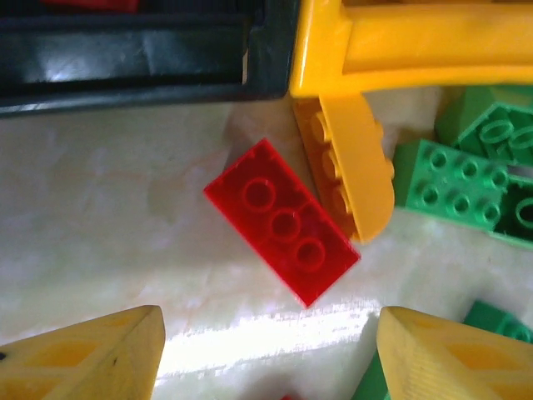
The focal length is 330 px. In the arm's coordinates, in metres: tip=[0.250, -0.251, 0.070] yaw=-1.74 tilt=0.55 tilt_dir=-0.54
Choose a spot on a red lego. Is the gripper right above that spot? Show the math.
Red lego: pixel (282, 221)
Going straight down, the gripper lands at: (244, 264)
Gap right in the image ≈ 0.013 m
Gap up in the image ≈ 0.021 m
Image right, in the arm's axes = (cos(yaw), sin(yaw)) = (cos(-1.74), sin(-1.74)) = (-0.168, -0.986)
Image up, in the arm's axes = (-sin(yaw), cos(yaw)) = (0.986, -0.168)
Move = gap right × image right + gap up × image up = 0.013 × (-0.168, -0.986) + 0.021 × (0.986, -0.168) = (0.019, -0.016) m
New position = tip + move = (0.250, -0.251) + (0.019, -0.016) = (0.269, -0.267) m
Length of the move = √(0.019² + (-0.016)²) = 0.025 m
Lined up (within 0.02 m)? 0.025 ≥ 0.02, so no
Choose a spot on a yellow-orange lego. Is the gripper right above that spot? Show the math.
Yellow-orange lego: pixel (346, 167)
Going straight down, the gripper lands at: (244, 264)
Gap right in the image ≈ 0.034 m
Gap up in the image ≈ 0.043 m
Image right, in the arm's axes = (cos(yaw), sin(yaw)) = (cos(-1.74), sin(-1.74)) = (-0.168, -0.986)
Image up, in the arm's axes = (-sin(yaw), cos(yaw)) = (0.986, -0.168)
Move = gap right × image right + gap up × image up = 0.034 × (-0.168, -0.986) + 0.043 × (0.986, -0.168) = (0.037, -0.041) m
New position = tip + move = (0.250, -0.251) + (0.037, -0.041) = (0.287, -0.292) m
Length of the move = √(0.037² + (-0.041)²) = 0.055 m
Lined up (within 0.02 m)? 0.055 ≥ 0.02, so no
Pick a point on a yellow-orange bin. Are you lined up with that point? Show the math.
Yellow-orange bin: pixel (416, 41)
Going straight down, the gripper lands at: (244, 264)
Gap right in the image ≈ 0.051 m
Gap up in the image ≈ 0.085 m
Image right, in the arm's axes = (cos(yaw), sin(yaw)) = (cos(-1.74), sin(-1.74)) = (-0.168, -0.986)
Image up, in the arm's axes = (-sin(yaw), cos(yaw)) = (0.986, -0.168)
Move = gap right × image right + gap up × image up = 0.051 × (-0.168, -0.986) + 0.085 × (0.986, -0.168) = (0.075, -0.065) m
New position = tip + move = (0.250, -0.251) + (0.075, -0.065) = (0.325, -0.316) m
Length of the move = √(0.075² + (-0.065)²) = 0.099 m
Lined up (within 0.02 m)? 0.099 ≥ 0.02, so no
